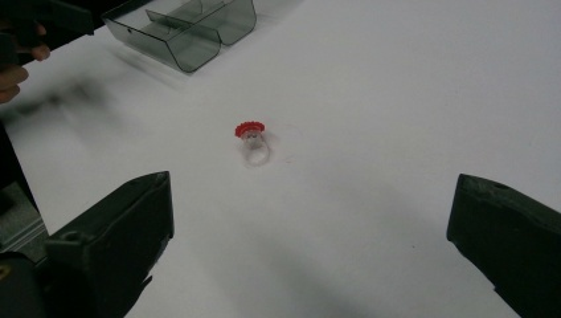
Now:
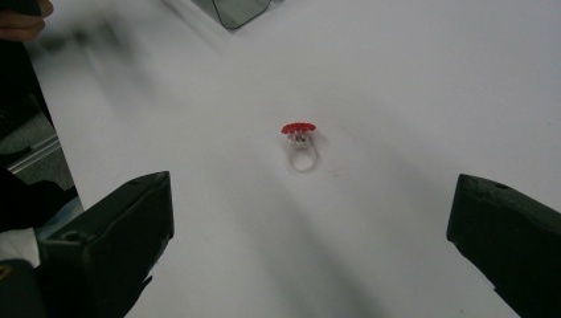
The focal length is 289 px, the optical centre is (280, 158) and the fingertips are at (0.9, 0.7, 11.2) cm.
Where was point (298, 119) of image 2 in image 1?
[248, 121]
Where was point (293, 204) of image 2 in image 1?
[251, 193]
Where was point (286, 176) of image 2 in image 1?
[243, 171]
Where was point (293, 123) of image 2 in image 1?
[243, 123]
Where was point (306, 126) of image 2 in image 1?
[255, 125]
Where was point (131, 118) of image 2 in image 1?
[101, 151]
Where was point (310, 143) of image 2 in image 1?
[261, 140]
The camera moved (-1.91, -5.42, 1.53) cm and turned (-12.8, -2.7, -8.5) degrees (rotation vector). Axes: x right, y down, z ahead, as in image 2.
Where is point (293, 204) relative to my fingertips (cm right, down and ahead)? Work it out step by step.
In image 1: (251, 193)
Lens distortion: small
With the camera's turn undone = (251, 193) rotated by (12.8, 2.7, 8.5) degrees = (265, 125)
Parallax in y = 125 - 204 = -79 px
Pixels from centre = 125 - 158 = -33 px
Depth = (focal length × move down - pixels from centre × move ahead) / parallax = (289 × (-5.42) - (-33) × 1.53) / (-79) = (-1566.38 - (-50.49)) / (-79) = -1515.89 / (-79) = 19.2 cm
Right of the camera = (x - centre x) × depth / focal length = (293 - 280) × 19.2 / 289 = 0.9 cm
Down from the camera = (y - centre y) × depth / focal length = (204 - 158) × 19.2 / 289 = 3.1 cm
Offset = (right, down, depth) - fingertips = (0.9, 3.1, 19.2) - (0.9, 0.7, 11.2) = (0.0, 2.4, 8.0) cm
Between the fingers? no
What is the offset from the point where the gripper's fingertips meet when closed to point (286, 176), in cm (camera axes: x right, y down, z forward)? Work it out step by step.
In image 1: (243, 171)
Lens distortion: small
With the camera's turn undone = (243, 171) rotated by (12.8, 2.7, 8.5) degrees = (260, 101)
Parallax in y = 101 - 176 = -75 px
Pixels from centre = 101 - 158 = -57 px
Depth = (focal length × move down - pixels from centre × move ahead) / parallax = (289 × (-5.42) - (-57) × 1.53) / (-75) = (-1566.38 - (-87.21)) / (-75) = -1479.17 / (-75) = 19.7 cm
Right of the camera = (x - centre x) × depth / focal length = (286 - 280) × 19.7 / 289 = 0.4 cm
Down from the camera = (y - centre y) × depth / focal length = (176 - 158) × 19.7 / 289 = 1.2 cm
Offset = (right, down, depth) - fingertips = (0.4, 1.2, 19.7) - (0.9, 0.7, 11.2) = (-0.5, 0.5, 8.5) cm
Between the fingers? no
